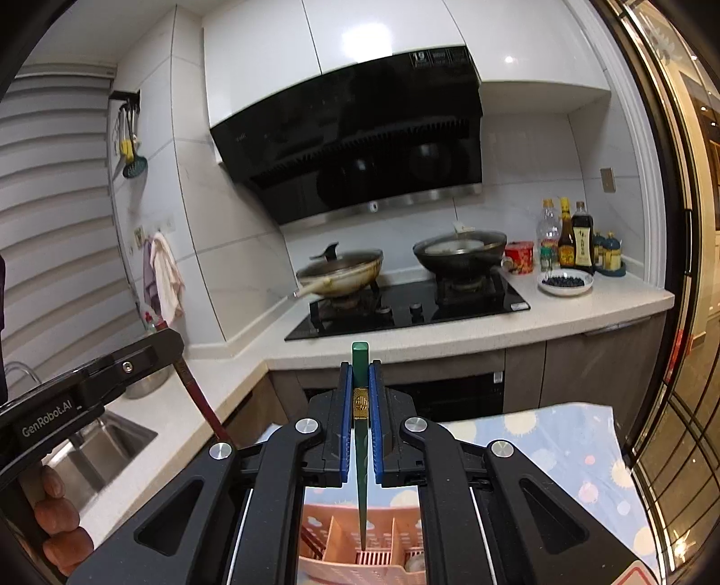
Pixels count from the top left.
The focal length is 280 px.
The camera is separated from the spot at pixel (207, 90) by 710 millimeters.
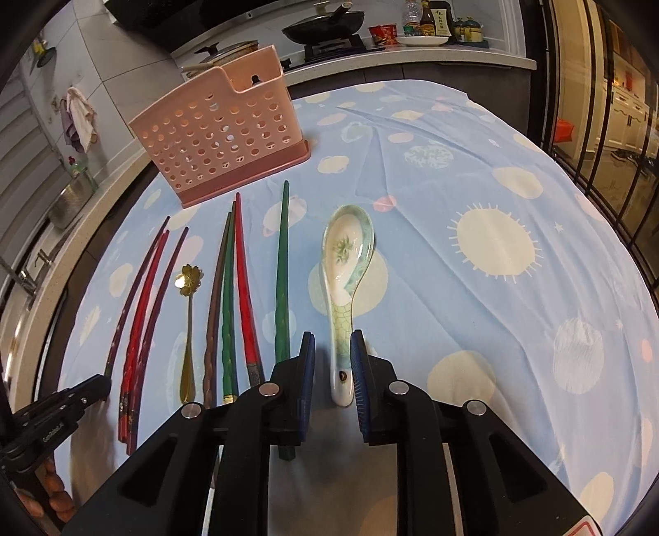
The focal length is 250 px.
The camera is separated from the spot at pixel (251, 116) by 219 millimeters.
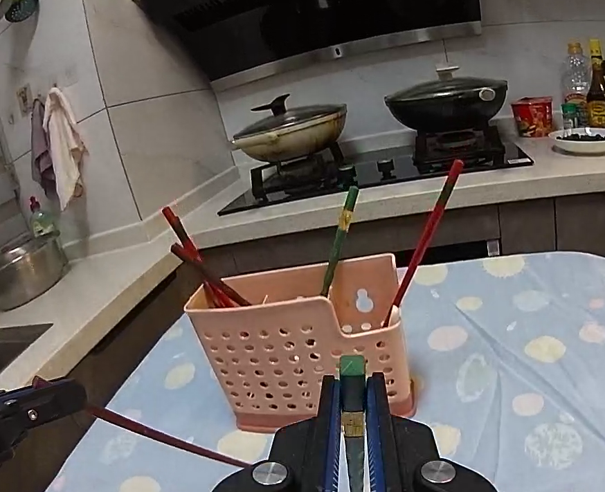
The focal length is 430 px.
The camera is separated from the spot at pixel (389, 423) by 93 millimeters.
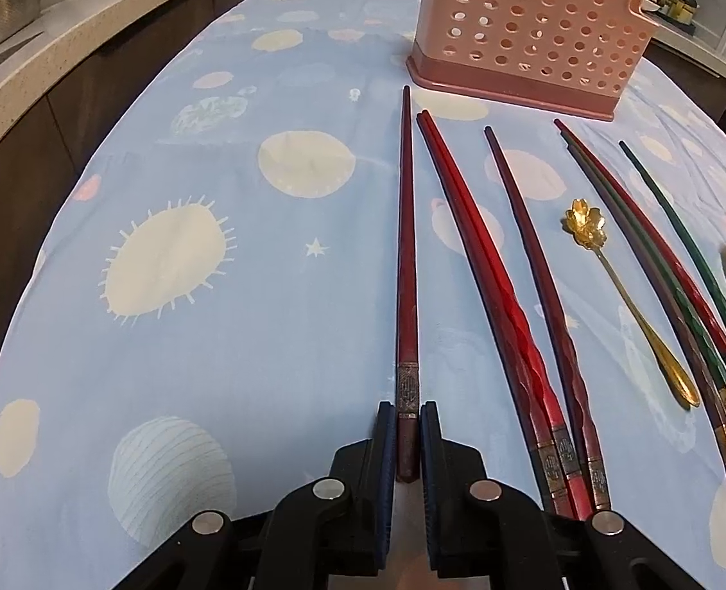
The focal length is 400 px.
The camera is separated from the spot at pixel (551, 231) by 180 millimeters.
